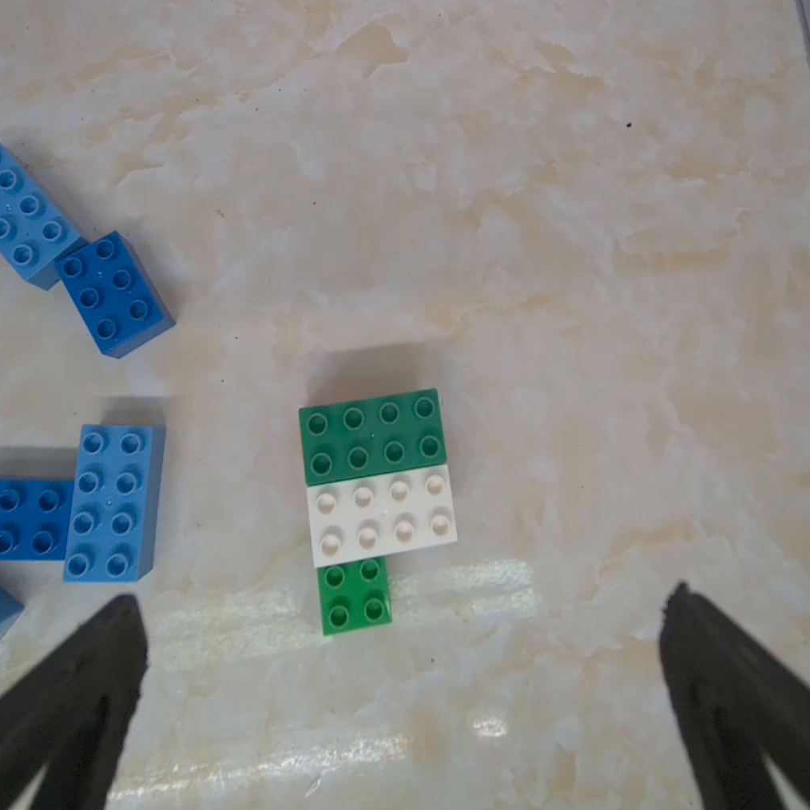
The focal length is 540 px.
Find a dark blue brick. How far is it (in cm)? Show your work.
Location: (108, 285)
Endpoints: (84, 248), (142, 343)
Size in pixels = √((142 − 84)² + (343 − 248)²) = 111 px
Actual size ≈ 5.2 cm
Distance = focal length × actual size / size in pixels = 540 × 5.2 / 111 = 25.3 cm
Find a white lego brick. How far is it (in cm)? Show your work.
Location: (379, 515)
Endpoints: (310, 527), (452, 504)
Size in pixels = √((452 − 310)² + (527 − 504)²) = 144 px
Actual size ≈ 6.4 cm
Distance = focal length × actual size / size in pixels = 540 × 6.4 / 144 = 24.0 cm
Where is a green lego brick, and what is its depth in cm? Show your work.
Location: (379, 435)
Endpoints: (302, 447), (441, 427)
Size in pixels = √((441 − 302)² + (447 − 427)²) = 140 px
Actual size ≈ 6.3 cm
Distance = focal length × actual size / size in pixels = 540 × 6.3 / 140 = 24.3 cm
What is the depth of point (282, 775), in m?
0.251
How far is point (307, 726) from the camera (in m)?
0.256
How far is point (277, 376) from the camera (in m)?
0.282
